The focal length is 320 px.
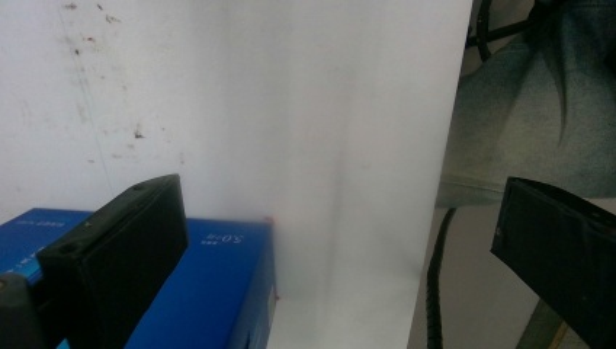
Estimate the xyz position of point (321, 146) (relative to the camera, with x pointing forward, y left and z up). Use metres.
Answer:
(0.257, -0.011, 0.023)

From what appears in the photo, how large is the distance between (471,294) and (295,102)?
3.692 feet

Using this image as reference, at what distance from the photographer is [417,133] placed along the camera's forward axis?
0.24 metres

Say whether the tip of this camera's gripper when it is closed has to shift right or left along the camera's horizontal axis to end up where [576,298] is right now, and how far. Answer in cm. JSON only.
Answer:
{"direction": "right", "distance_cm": 4.9}

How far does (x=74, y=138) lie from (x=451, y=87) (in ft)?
1.04

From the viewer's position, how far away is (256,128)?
256mm

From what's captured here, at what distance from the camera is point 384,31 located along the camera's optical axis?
8.62 inches

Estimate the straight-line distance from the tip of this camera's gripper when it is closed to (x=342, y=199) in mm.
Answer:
163

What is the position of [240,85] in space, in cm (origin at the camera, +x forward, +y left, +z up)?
(24.3, 5.3, 6.9)

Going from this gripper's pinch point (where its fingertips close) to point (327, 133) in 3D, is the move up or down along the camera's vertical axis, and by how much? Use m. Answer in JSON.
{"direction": "up", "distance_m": 0.041}

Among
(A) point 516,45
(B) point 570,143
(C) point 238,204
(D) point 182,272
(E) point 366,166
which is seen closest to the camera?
(D) point 182,272

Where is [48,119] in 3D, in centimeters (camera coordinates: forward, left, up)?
(27.2, 22.6, 4.8)

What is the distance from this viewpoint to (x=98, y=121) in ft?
0.88

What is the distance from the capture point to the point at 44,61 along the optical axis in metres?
0.25

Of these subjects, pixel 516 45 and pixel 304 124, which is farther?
pixel 516 45

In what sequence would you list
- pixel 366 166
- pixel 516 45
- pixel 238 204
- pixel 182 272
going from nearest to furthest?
pixel 182 272, pixel 366 166, pixel 238 204, pixel 516 45

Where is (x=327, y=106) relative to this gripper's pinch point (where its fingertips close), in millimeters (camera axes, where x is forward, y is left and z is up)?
(130, -5, 60)

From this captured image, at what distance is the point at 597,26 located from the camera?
321 mm

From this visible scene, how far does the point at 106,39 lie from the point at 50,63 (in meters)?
0.06

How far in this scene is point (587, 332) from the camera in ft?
0.22

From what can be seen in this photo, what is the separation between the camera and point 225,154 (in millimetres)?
268

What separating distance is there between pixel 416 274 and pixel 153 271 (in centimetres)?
27.1

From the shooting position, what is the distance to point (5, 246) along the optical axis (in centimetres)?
25.4

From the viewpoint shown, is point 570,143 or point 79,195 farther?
point 570,143

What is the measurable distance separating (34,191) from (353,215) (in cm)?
30.9

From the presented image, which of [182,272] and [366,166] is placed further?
[366,166]

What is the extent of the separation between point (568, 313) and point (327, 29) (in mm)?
207
